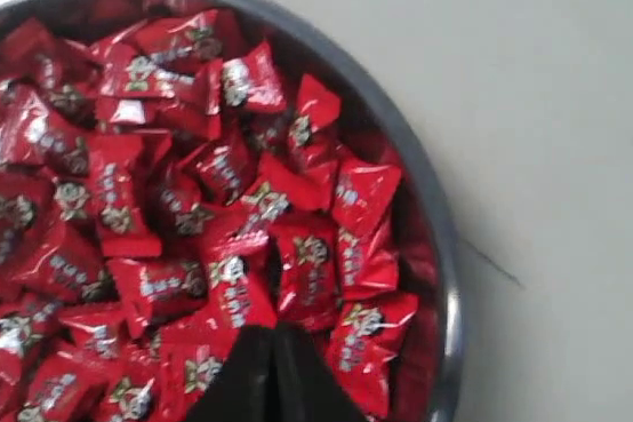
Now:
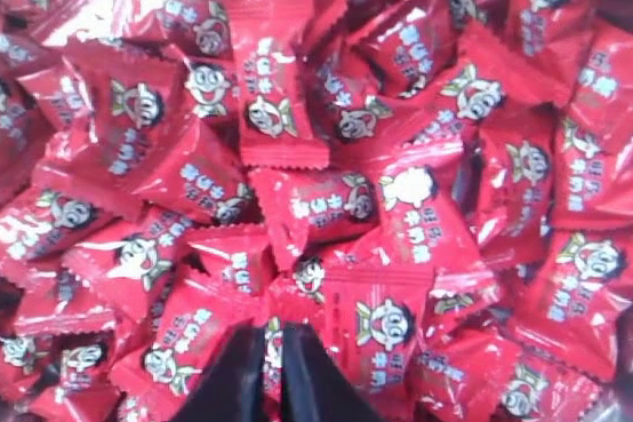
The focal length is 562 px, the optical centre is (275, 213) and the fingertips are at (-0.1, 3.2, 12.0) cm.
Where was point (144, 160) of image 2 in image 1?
[20, 253]
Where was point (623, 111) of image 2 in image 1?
[363, 214]
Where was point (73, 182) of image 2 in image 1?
out of view
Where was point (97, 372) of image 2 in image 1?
out of view
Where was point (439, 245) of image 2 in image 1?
[249, 313]
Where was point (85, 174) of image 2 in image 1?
out of view
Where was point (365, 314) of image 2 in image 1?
[192, 368]
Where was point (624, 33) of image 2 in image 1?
[359, 161]
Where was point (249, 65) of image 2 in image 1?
[99, 183]
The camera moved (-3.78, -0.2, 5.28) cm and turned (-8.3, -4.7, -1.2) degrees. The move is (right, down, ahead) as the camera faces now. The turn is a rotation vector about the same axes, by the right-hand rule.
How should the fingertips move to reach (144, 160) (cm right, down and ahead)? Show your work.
In image 1: (20, 253)
Lens distortion: small
With the camera's turn undone = (20, 253) rotated by (8.3, 4.7, 1.2) degrees = (74, 167)
Shift in x = 74 - 144 = -70 px
Pixels from centre = 74 - 275 = -201 px
Depth = (focal length · move right - pixels from centre · move ahead) / shift = (562 · (-3.78) - (-201) · 5.28) / (-70) = (-2124.36 - (-1061.28)) / (-70) = -1063.08 / (-70) = 15.2 cm
Right of the camera = (x - centre x) · depth / focal length = (144 - 275) · 15.2 / 562 = -3.5 cm
Down from the camera = (y - centre y) · depth / focal length = (160 - 213) · 15.2 / 562 = -1.4 cm
Offset = (right, down, depth) - fingertips = (-3.5, -1.4, 15.2) - (-0.1, 3.2, 12.0) = (-3.4, -4.6, 3.2) cm
If I closed now, would that point be between the fingertips? no
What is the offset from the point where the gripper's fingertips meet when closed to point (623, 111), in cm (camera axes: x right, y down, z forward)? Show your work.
In image 1: (363, 214)
Lens distortion: small
With the camera's turn undone = (363, 214) rotated by (8.3, 4.7, 1.2) degrees = (413, 134)
Shift in x = 413 - 623 = -210 px
Pixels from centre = 413 - 275 = 138 px
Depth = (focal length · move right - pixels from centre · move ahead) / shift = (562 · (-3.78) - 138 · 5.28) / (-210) = (-2124.36 - 728.64) / (-210) = -2853 / (-210) = 13.6 cm
Right of the camera = (x - centre x) · depth / focal length = (623 - 275) · 13.6 / 562 = 8.4 cm
Down from the camera = (y - centre y) · depth / focal length = (111 - 213) · 13.6 / 562 = -2.5 cm
Offset = (right, down, depth) - fingertips = (8.4, -2.5, 13.6) - (-0.1, 3.2, 12.0) = (8.5, -5.7, 1.6) cm
If I closed now, would that point be between the fingertips? no
